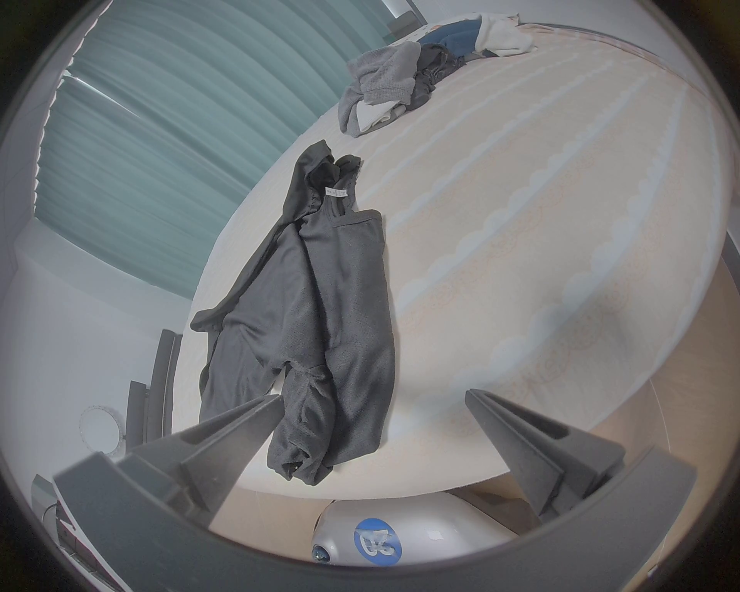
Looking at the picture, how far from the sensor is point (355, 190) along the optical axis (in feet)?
0.835

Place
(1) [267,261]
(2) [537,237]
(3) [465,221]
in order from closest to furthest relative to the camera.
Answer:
(2) [537,237], (3) [465,221], (1) [267,261]

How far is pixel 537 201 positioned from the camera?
0.111m

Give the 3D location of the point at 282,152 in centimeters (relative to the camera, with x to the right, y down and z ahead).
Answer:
(-65.2, -108.0, 121.5)

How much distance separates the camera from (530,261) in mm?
105

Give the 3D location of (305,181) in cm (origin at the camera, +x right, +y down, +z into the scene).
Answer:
(-9.4, -16.7, 25.9)

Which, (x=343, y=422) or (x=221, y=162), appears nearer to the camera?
(x=343, y=422)

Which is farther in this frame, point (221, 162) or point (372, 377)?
point (221, 162)

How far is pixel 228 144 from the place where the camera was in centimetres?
102.1

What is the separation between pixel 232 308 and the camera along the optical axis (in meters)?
0.360

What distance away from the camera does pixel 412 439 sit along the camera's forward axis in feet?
0.357

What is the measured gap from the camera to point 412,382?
12.3 centimetres

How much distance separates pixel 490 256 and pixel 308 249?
21.8cm

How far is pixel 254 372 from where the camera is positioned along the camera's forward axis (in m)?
0.227

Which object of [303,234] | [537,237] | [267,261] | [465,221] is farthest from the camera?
[267,261]

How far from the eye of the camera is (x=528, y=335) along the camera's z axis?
0.306 ft

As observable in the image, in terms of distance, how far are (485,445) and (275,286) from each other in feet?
0.973

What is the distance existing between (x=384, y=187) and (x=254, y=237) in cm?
41.5

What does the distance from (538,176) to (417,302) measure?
14.5cm

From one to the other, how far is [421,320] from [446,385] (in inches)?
1.82

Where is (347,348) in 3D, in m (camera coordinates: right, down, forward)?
(-0.017, 0.039, 0.149)

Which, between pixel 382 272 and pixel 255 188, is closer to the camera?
pixel 382 272

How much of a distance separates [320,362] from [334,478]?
0.099 metres
